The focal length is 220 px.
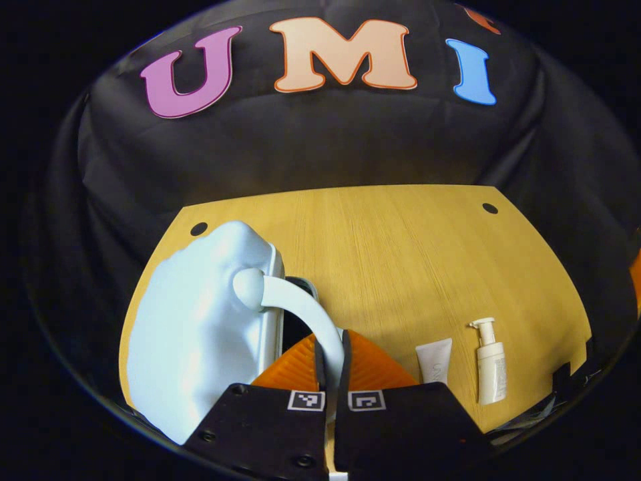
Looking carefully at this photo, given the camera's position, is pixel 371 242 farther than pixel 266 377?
Yes

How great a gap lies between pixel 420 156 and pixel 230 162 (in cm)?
54.1

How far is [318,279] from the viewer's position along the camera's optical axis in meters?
0.39

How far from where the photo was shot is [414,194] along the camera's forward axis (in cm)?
55.9

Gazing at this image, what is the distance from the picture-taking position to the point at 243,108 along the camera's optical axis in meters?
0.41

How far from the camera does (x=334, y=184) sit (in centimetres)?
60.7

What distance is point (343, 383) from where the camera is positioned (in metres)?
0.07

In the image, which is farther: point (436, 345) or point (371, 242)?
point (371, 242)

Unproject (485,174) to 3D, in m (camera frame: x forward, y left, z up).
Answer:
(0.549, -0.568, 0.268)

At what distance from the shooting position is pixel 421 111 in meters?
0.41

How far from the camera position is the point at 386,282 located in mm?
368

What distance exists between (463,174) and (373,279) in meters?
0.53

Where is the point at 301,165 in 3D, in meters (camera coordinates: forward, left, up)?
(0.553, 0.055, 0.234)

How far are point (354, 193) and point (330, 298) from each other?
356mm

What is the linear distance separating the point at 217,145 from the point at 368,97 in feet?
1.36

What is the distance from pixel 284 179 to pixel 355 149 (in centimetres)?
22.2

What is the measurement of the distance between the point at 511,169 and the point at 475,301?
0.59 m

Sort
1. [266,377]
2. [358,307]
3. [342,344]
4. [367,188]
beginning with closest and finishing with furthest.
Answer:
1. [266,377]
2. [342,344]
3. [358,307]
4. [367,188]

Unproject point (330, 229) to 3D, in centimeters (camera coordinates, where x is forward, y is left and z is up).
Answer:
(48.5, -2.3, 2.9)

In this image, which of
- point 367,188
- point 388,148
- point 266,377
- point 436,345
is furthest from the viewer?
point 367,188

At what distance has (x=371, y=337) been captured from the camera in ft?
0.97

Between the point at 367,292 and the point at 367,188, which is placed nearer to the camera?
the point at 367,292

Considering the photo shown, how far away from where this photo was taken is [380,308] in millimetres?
331
